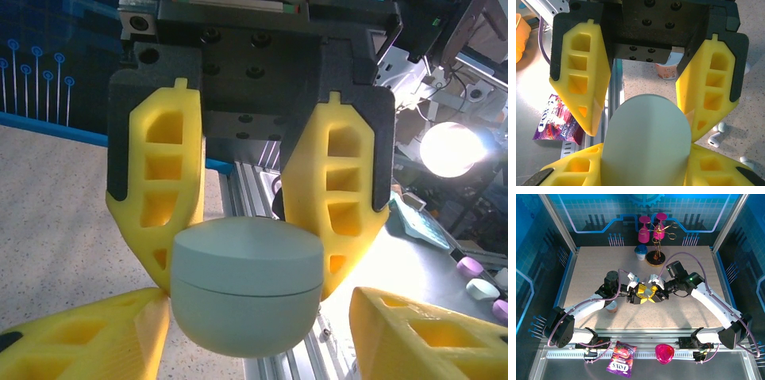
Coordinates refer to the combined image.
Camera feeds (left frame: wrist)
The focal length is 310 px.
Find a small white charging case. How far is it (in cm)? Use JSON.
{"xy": [246, 285], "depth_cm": 6.7}
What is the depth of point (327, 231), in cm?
9.5
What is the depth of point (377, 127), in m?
0.096
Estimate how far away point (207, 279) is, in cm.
6.8
